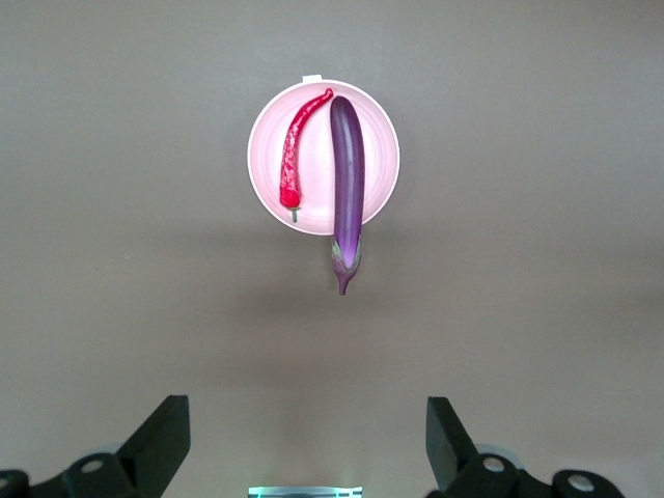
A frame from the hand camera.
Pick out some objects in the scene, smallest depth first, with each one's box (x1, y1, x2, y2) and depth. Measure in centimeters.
purple eggplant: [330, 96, 365, 295]; 49.4 cm
red chili pepper: [280, 88, 333, 223]; 53.1 cm
pink plate: [248, 78, 399, 236]; 55.6 cm

